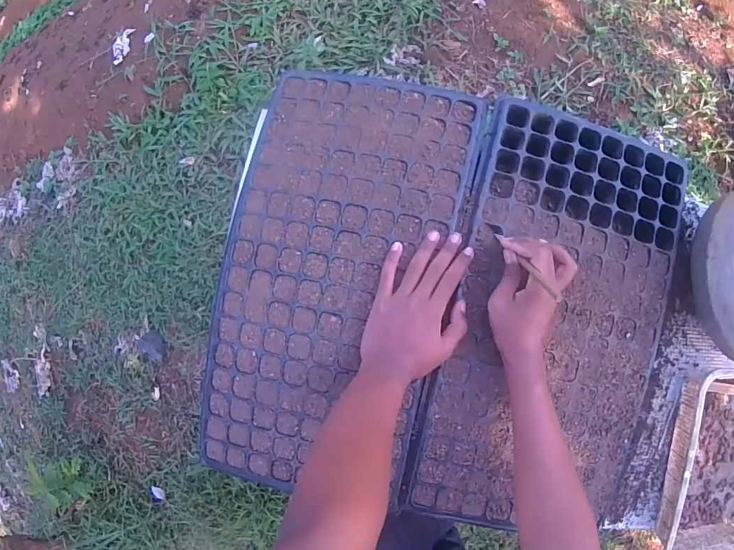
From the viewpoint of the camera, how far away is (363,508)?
0.241 metres

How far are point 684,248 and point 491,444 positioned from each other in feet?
1.252

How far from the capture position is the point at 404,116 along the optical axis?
0.499 meters

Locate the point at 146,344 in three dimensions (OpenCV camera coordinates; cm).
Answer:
(-79.5, 21.4, 138.5)

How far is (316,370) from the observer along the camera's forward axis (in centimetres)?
49.0

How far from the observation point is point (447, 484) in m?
0.461

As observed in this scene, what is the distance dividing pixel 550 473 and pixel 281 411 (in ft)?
1.029

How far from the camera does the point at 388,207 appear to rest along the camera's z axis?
493mm

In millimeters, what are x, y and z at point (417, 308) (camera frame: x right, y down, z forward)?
(53, 36, 452)

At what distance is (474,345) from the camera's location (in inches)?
18.62

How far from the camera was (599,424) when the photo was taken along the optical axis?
44.1cm

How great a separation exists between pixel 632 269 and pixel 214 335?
520mm

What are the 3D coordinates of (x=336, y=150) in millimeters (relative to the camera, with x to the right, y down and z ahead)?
(-40, -150, 506)

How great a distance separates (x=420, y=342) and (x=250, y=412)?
0.230 meters

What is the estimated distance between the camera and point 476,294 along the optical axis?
0.475 meters

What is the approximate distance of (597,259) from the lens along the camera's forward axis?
457 mm

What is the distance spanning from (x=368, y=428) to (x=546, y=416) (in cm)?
18.9
